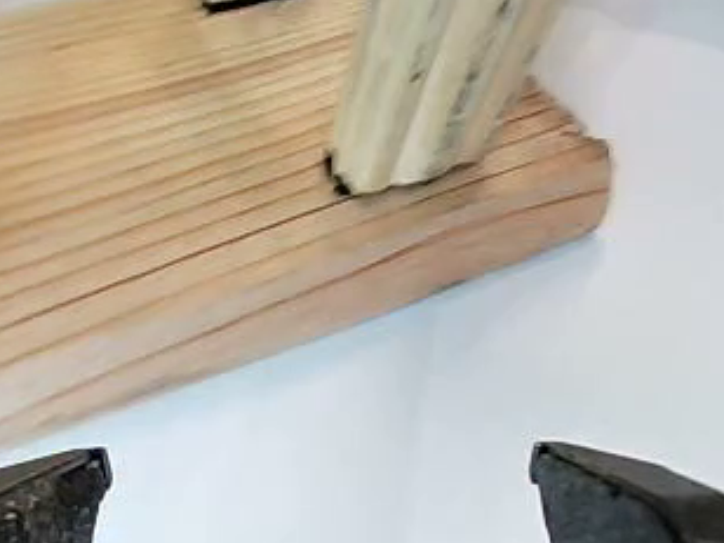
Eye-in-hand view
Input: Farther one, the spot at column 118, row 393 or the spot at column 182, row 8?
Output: spot at column 182, row 8
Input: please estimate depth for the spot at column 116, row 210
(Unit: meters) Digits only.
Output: 0.192
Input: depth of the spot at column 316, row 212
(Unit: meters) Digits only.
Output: 0.197
